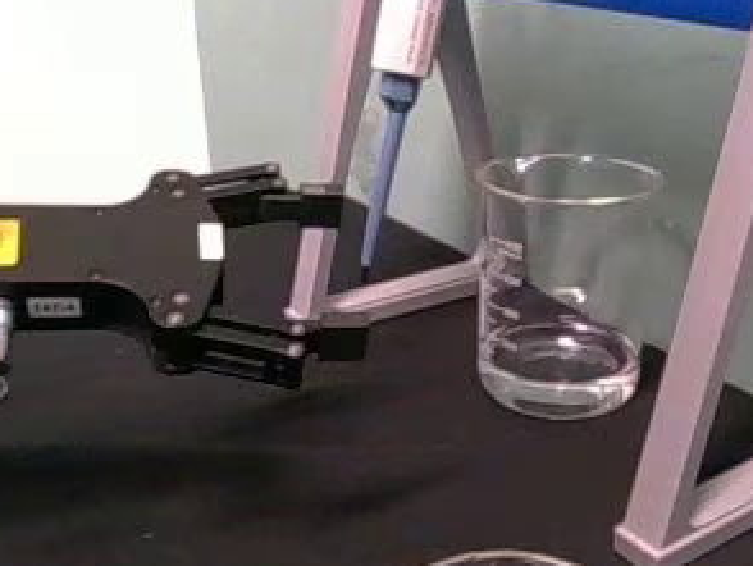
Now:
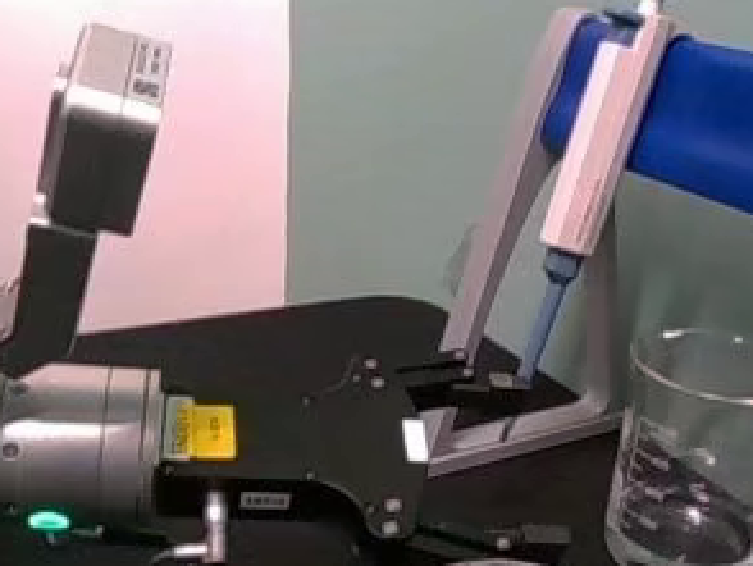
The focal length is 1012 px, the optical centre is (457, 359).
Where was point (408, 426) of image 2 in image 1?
[205, 229]
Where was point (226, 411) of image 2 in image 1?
[13, 224]
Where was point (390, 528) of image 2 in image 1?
[175, 318]
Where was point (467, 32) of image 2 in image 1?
out of view
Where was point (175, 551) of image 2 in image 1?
out of view
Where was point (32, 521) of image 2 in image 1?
out of view
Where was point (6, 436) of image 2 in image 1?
out of view
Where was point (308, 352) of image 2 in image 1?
hidden
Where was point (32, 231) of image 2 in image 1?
out of view
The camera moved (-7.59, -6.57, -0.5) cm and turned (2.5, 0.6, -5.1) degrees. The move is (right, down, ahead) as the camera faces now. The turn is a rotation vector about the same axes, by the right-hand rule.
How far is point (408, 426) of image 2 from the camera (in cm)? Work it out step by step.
In image 1: (205, 229)
Lens distortion: small
Corrected for the turn = (205, 229) rotated by (-2.5, -0.6, 5.1) degrees = (206, 251)
Disparity in x = 206 − 408 = -202 px
Pixels from centre = 206 − 457 = -251 px
Depth = (focal length × move right − pixels from centre × move ahead) / disparity = (1012 × (-7.59) − (-251) × (-0.5)) / (-202) = (-7681.08 − 125.5) / (-202) = -7806.58 / (-202) = 38.6 cm
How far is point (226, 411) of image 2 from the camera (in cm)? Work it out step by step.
In image 1: (13, 224)
Lens distortion: small
Corrected for the turn = (13, 224) rotated by (-2.5, -0.6, 5.1) degrees = (15, 229)
Disparity in x = 15 − 226 = -211 px
Pixels from centre = 15 − 457 = -442 px
Depth = (focal length × move right − pixels from centre × move ahead) / disparity = (1012 × (-7.59) − (-442) × (-0.5)) / (-211) = (-7681.08 − 221) / (-211) = -7902.08 / (-211) = 37.5 cm
